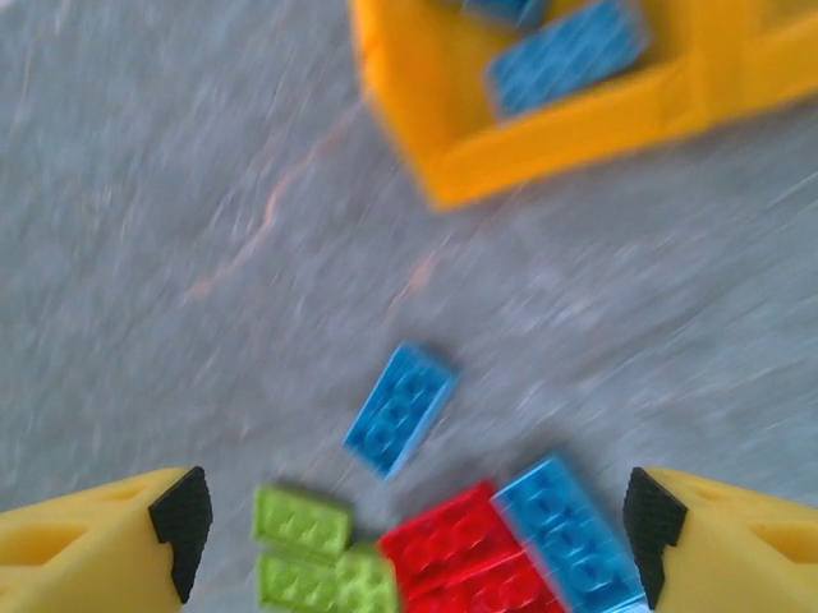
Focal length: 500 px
Q: Let me know the depth of the small blue brick seen at (x=416, y=383). Round it. Answer in a sentence.
A: Along the camera's viewing axis, the small blue brick seen at (x=416, y=383) is 10 in out.
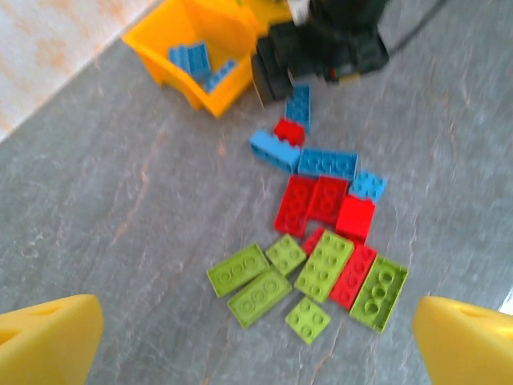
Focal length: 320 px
Q: Let me know the depth of the blue brick seen at (x=276, y=152). Round it. Answer in a sentence.
A: Along the camera's viewing axis, the blue brick seen at (x=276, y=152) is 15 in out.
